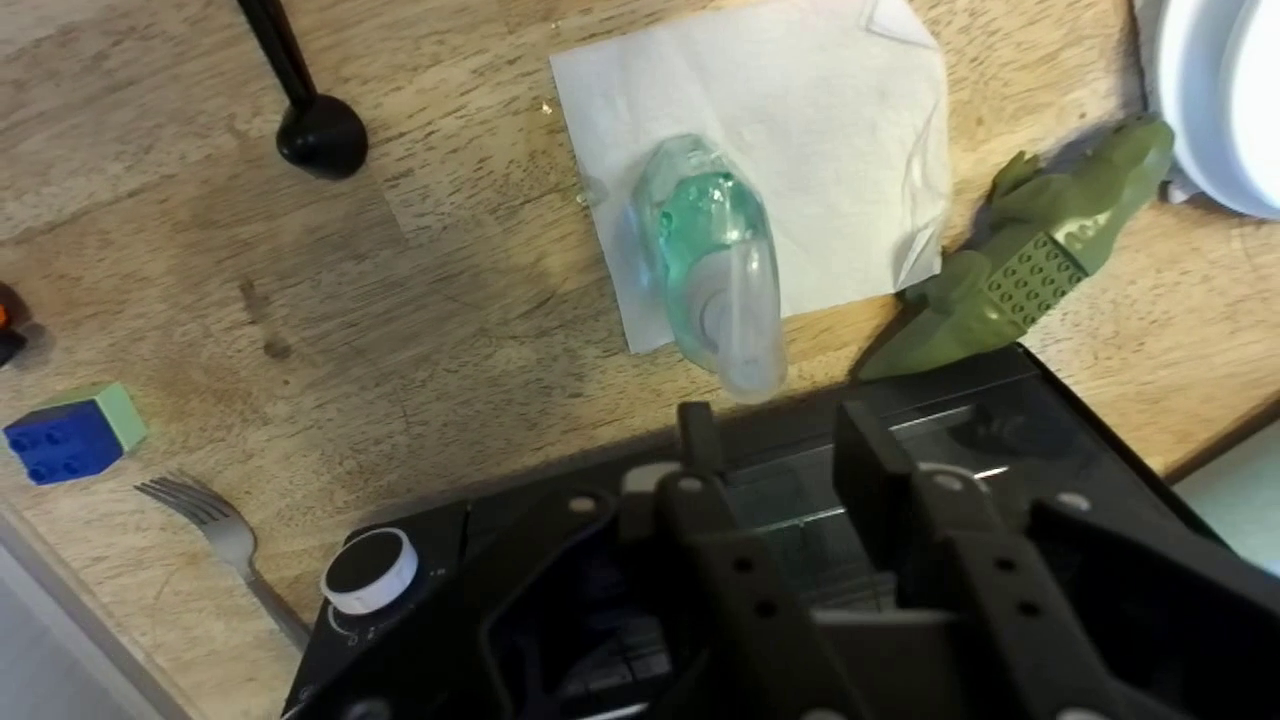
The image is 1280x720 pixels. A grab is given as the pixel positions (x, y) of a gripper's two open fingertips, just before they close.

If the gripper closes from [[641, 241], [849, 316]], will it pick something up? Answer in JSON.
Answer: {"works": true}

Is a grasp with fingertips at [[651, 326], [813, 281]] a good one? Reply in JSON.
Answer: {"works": true}

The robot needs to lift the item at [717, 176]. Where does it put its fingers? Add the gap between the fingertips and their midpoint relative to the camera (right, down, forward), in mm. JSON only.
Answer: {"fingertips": [[644, 317], [810, 253]], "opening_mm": 52, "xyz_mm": [24, -24, 216]}

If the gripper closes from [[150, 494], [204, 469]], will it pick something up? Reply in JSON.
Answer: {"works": true}

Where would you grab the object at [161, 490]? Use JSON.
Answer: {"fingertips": [[150, 502], [216, 474]]}

